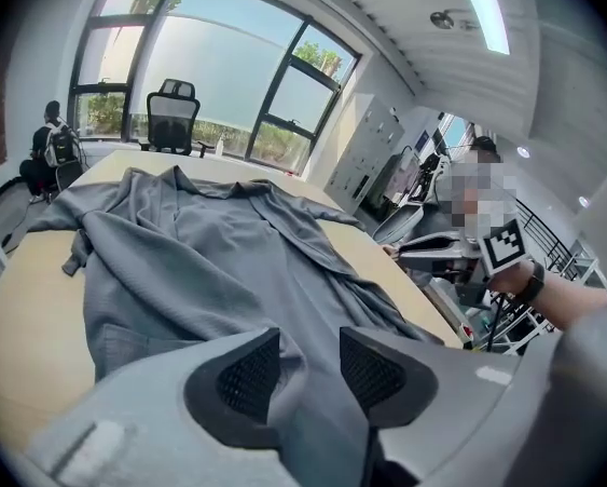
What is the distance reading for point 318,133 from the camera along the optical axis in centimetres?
223.1

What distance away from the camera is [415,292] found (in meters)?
0.461

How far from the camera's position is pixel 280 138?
7.001ft

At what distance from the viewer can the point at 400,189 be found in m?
2.979

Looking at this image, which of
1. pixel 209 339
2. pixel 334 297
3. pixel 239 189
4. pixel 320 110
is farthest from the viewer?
pixel 320 110

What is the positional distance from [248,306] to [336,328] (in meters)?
0.138

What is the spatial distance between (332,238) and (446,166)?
1.023m

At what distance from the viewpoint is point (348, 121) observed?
175.2cm

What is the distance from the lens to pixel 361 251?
0.513m

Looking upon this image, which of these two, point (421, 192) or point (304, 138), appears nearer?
point (421, 192)

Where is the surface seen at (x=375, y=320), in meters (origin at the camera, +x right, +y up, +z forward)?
(0.136, -0.144, 0.273)

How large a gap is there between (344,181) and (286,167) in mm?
986

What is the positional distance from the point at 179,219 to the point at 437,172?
1.345m

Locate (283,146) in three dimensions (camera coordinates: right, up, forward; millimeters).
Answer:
(-309, 1457, 2236)

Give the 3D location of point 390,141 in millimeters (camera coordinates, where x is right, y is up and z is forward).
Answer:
(1252, 1479, 1975)

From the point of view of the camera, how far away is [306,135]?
2.219 metres

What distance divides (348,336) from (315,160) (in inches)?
101.58

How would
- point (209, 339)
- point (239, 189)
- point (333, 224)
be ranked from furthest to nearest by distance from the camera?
point (333, 224)
point (239, 189)
point (209, 339)

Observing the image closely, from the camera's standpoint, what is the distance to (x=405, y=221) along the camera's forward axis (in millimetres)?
985

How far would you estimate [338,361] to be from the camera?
19.0cm

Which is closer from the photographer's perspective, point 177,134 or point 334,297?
point 334,297

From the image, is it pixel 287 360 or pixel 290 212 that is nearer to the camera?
pixel 287 360

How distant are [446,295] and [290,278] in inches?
110.24
